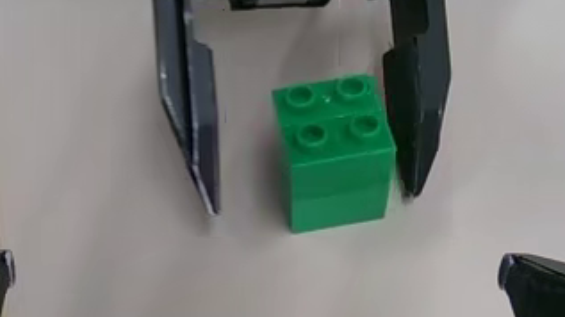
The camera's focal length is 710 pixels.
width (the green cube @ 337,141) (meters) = 0.03
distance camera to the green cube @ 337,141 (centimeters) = 20
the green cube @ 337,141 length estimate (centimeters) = 4
